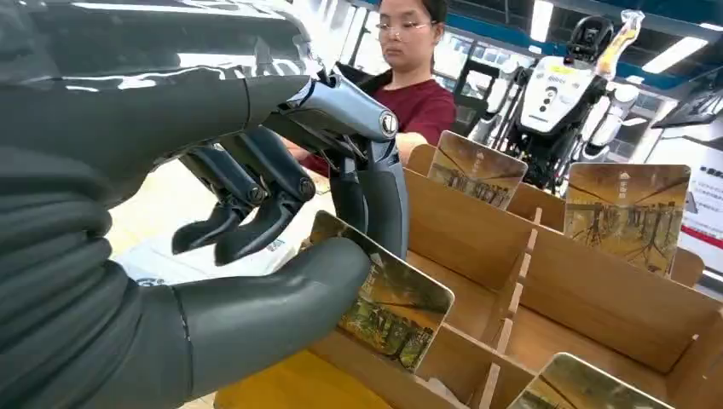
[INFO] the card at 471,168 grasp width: 3.2 cm.
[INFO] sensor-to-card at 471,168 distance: 21.9 cm.
